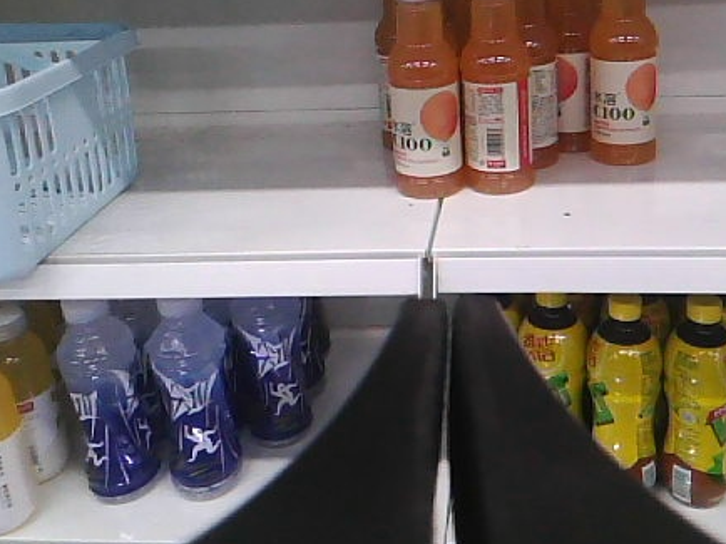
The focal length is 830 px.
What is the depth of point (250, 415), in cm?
88.6
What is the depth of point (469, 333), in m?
0.103
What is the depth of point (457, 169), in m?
0.754
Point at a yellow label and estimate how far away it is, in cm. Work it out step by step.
Position in the image: (624, 370)
Endpoints: (593, 400), (655, 404)
Apparent span = √((655 - 593)² + (404 - 400)²) = 62 px
Actual span ≈ 5.5 cm
Depth = focal length · actual span / apparent span = 830 · 5.5 / 62 = 73.6 cm
